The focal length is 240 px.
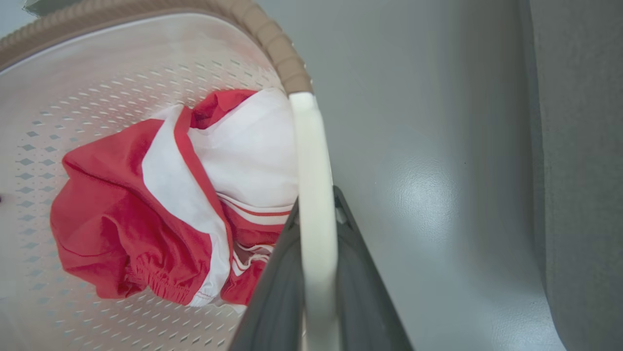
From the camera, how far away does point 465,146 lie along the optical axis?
202 millimetres

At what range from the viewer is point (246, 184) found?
0.609 ft

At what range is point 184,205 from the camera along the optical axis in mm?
177

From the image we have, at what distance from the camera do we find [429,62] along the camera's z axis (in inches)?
8.01

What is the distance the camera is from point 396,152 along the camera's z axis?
0.702 feet

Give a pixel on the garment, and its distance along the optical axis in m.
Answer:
(146,220), 0.198 m

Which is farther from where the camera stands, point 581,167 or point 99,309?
point 99,309

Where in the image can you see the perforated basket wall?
[98,73]

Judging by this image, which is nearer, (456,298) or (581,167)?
(581,167)

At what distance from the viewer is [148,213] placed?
0.20 m

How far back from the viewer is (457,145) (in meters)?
0.20

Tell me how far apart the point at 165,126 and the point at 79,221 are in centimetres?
11.1

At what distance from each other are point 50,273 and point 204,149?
19.2 cm

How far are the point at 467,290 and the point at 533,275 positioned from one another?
56 mm

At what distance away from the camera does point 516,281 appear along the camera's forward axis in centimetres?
20.1

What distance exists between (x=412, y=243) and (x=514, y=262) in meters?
0.09

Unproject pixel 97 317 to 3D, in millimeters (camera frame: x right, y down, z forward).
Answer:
(-199, 132, 209)

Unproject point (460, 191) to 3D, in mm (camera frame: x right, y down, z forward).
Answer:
(128, 15, 205)
